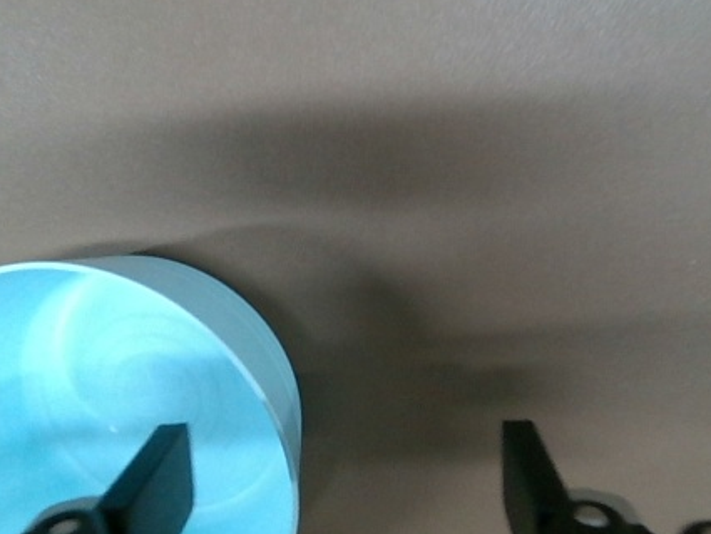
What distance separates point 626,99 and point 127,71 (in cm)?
14.7

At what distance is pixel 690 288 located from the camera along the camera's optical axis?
183 millimetres

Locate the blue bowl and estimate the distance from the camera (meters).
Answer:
(71, 419), 0.229 meters

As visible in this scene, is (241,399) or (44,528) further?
(241,399)

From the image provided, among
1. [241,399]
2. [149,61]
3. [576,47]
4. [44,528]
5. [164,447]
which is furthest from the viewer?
[241,399]

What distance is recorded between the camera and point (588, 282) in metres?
0.189

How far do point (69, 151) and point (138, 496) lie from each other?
4.84 inches

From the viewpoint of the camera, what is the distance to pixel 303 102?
18.9 centimetres

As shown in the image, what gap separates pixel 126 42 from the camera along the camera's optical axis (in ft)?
0.637

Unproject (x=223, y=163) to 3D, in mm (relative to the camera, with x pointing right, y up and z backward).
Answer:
(-40, 32, -199)

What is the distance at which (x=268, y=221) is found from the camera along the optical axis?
0.202m

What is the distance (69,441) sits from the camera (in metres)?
0.230

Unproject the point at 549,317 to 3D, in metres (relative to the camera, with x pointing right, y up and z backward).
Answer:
(0.059, -0.015, -0.194)

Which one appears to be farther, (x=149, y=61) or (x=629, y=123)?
(x=149, y=61)

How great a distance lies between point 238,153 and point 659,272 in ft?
0.427

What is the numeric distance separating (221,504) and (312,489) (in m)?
0.031

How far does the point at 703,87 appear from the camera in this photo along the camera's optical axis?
0.549ft

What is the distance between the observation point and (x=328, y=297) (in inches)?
8.11
